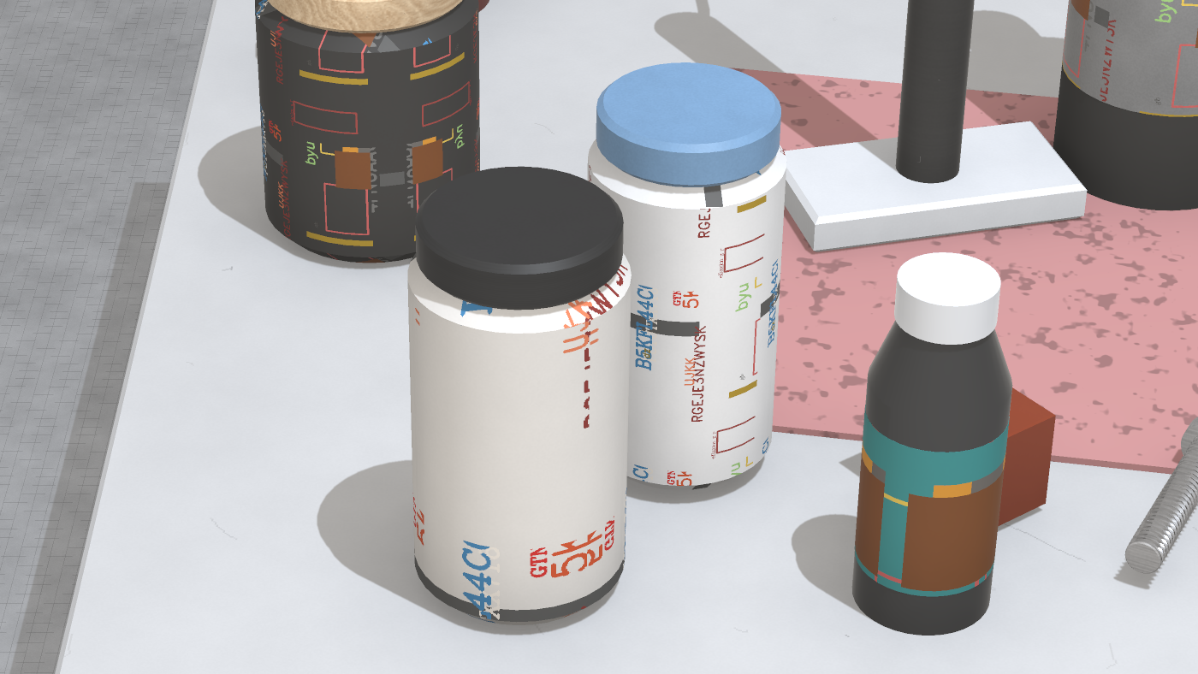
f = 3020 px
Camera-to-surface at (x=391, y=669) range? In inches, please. 35.5 inches from the camera.
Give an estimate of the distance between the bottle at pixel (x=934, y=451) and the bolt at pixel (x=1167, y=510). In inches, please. Looks like 4.1 inches.
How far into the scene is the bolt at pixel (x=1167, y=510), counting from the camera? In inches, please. Roughly 37.2 inches from the viewpoint.
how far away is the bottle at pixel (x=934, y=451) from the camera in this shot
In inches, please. 34.7 inches or so.
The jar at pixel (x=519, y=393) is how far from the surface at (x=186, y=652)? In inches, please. Approximately 5.3 inches.
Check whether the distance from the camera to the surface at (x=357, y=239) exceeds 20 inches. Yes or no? yes
